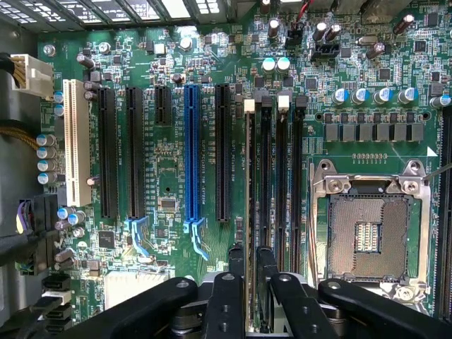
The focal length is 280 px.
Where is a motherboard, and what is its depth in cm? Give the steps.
Location: (278, 131)
Edge pixels: (45, 165), (440, 163)
Size in pixels = √((440 - 45)² + (165 - 163)²) = 395 px
Actual size ≈ 26.8 cm
Distance = focal length · actual size / size in pixels = 280 · 26.8 / 395 = 19.0 cm
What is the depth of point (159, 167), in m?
0.196
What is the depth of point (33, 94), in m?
0.191
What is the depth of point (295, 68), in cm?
18.2
